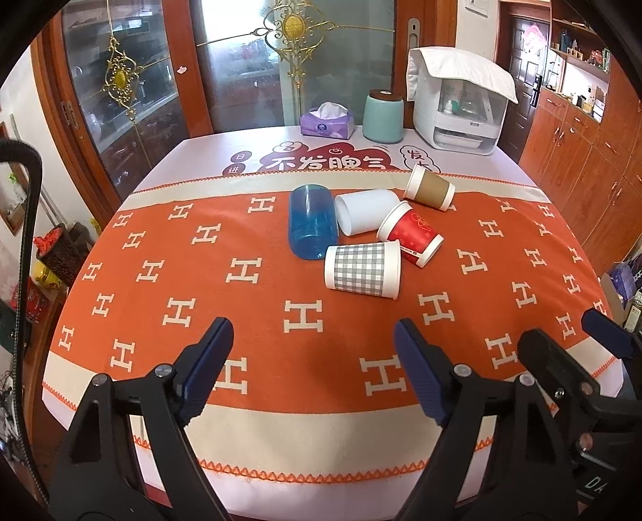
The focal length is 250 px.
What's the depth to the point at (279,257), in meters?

Approximately 0.364m.

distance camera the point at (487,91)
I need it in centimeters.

Estimated at 44.0cm.

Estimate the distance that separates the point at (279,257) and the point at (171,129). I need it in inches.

I get 79.7in.

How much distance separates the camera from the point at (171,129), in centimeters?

Depth: 165.0cm.

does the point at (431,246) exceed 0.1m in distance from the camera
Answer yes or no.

yes

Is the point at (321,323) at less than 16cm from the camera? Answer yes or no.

no

